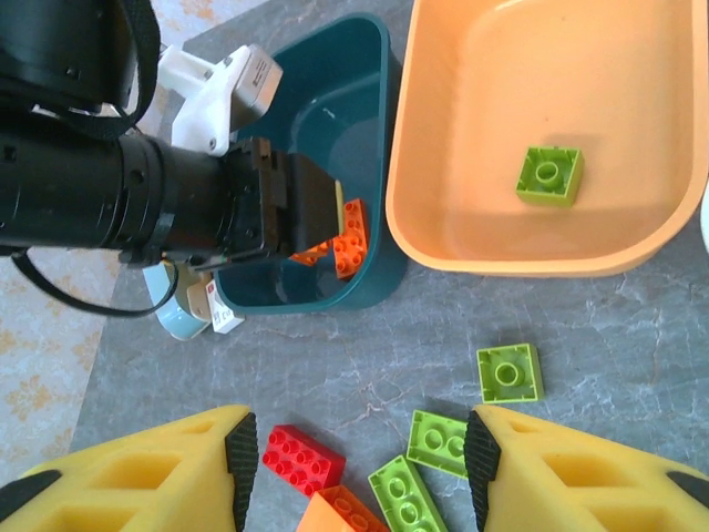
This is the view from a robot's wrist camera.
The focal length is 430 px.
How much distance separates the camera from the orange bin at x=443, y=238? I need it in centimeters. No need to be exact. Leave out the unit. 31
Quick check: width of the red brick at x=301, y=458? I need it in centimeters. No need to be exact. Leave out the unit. 4
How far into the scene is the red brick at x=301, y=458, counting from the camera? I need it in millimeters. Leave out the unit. 322
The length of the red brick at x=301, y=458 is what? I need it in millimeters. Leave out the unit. 64
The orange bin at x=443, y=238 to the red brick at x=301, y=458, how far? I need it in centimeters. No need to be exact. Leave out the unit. 19
